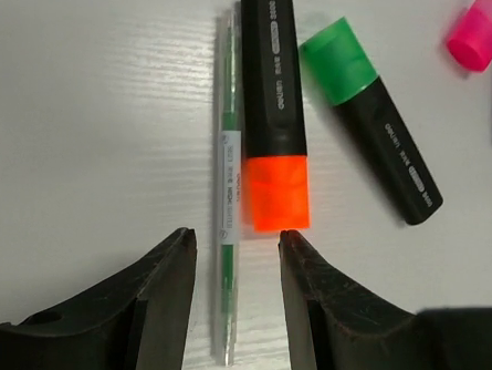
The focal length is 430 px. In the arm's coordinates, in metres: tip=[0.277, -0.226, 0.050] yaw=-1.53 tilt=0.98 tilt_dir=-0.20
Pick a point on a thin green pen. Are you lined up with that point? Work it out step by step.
Thin green pen: at (229, 236)
Where the gripper would land if it went straight down: (208, 232)
Error right in the image: about 0.009 m
Error up in the image: about -0.002 m
Image right, in the arm's axes = (cos(yaw), sin(yaw)) = (cos(-1.53), sin(-1.53)) = (0.041, -0.999)
Image up, in the arm's axes = (-sin(yaw), cos(yaw)) = (0.999, 0.041)
Move = error right * image right + error up * image up = 0.009 * (0.041, -0.999) + (-0.002) * (0.999, 0.041) = (-0.002, -0.009) m
New position = tip + move = (0.277, -0.226) + (-0.002, -0.009) = (0.275, -0.235) m
Distance to move = sqrt((-0.002)^2 + (-0.009)^2) = 0.009 m
Lined up (within 0.02 m)? 0.009 < 0.02, so yes
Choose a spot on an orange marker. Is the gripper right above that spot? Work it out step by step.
Orange marker: at (275, 136)
Where the gripper would land if it went straight down: (208, 232)
Error right in the image: about 0.026 m
Error up in the image: about 0.040 m
Image right, in the arm's axes = (cos(yaw), sin(yaw)) = (cos(-1.53), sin(-1.53)) = (0.041, -0.999)
Image up, in the arm's axes = (-sin(yaw), cos(yaw)) = (0.999, 0.041)
Move = error right * image right + error up * image up = 0.026 * (0.041, -0.999) + 0.040 * (0.999, 0.041) = (0.041, -0.024) m
New position = tip + move = (0.277, -0.226) + (0.041, -0.024) = (0.318, -0.250) m
Distance to move = sqrt(0.041^2 + (-0.024)^2) = 0.048 m
Lined up (within 0.02 m)? 0.048 >= 0.02, so no
